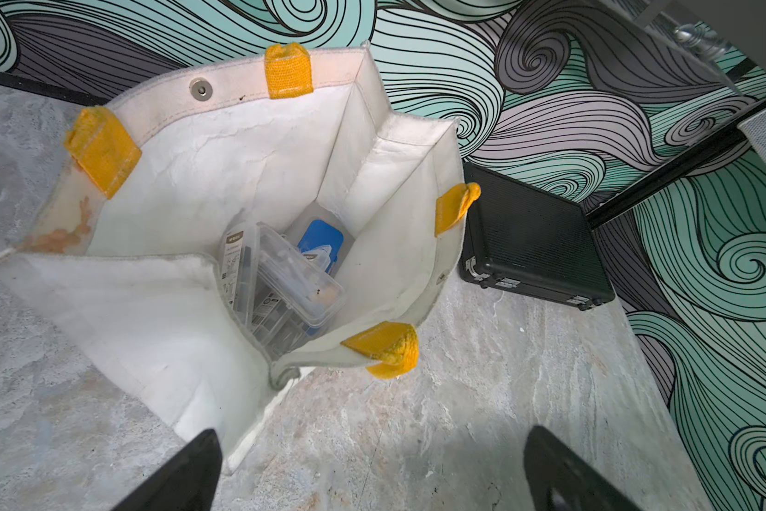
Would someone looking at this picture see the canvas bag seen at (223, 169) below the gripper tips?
No.
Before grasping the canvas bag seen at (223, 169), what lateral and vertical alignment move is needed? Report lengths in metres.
That's 0.131 m to the left and 0.032 m up.
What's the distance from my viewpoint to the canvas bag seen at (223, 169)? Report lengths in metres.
Around 0.272 m.
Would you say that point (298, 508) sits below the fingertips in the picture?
Yes.
